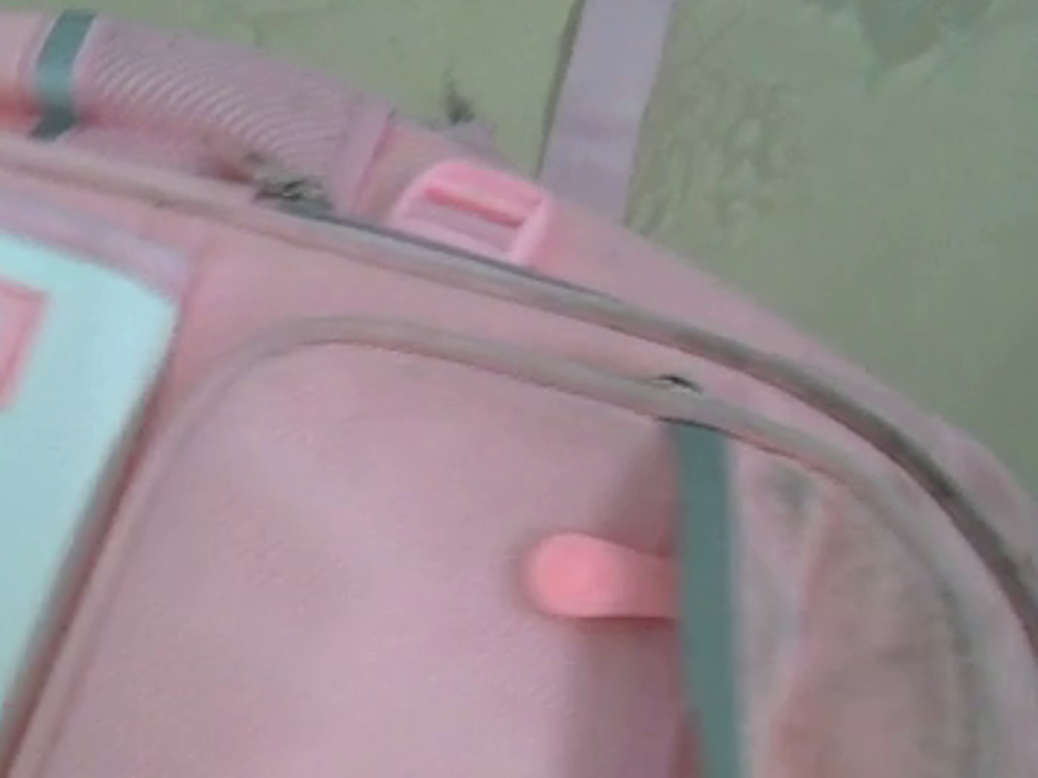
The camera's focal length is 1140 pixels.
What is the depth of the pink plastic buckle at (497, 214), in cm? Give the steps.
Physical size ≈ 3.4 cm
Endpoints: (407, 187), (547, 230)
Apparent size = √((547 - 407)² + (230 - 187)²) = 146 px
Distance = focal length · physical size / apparent size = 1140 · 3.4 / 146 = 26.5 cm
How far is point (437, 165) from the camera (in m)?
0.272
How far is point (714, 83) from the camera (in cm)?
33.6
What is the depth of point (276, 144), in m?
0.274
